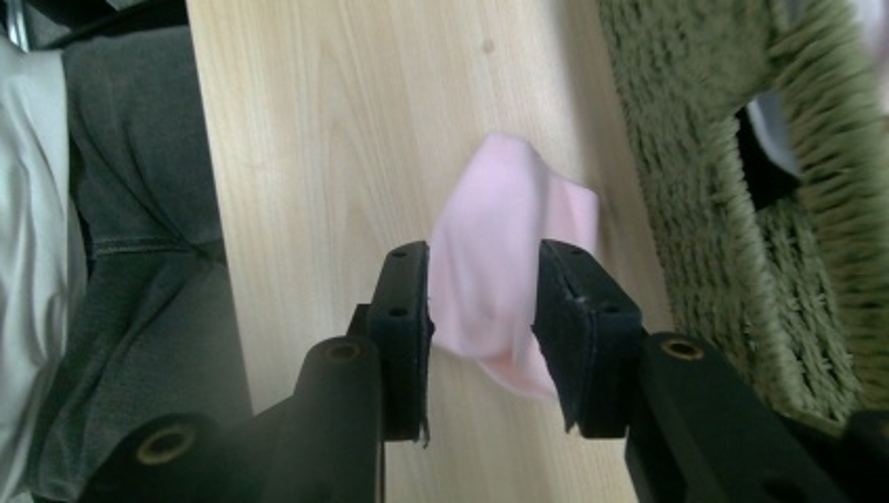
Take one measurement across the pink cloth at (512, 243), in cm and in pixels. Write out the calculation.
Physical size ≈ 9.7 cm
Edge pixels: (479, 363), (538, 153)
Size in pixels = sqrt((538 - 479)^2 + (363 - 153)^2) = 218 px
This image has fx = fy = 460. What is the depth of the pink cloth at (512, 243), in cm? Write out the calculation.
Depth = focal length * physical size / size in pixels = 460 * 9.7 / 218 = 20.5 cm
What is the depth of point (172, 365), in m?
0.32
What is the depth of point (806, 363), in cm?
18.0
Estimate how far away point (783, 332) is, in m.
0.12
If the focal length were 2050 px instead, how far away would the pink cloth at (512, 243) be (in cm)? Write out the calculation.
Depth = focal length * physical size / size in pixels = 2050 * 9.7 / 218 = 91.2 cm
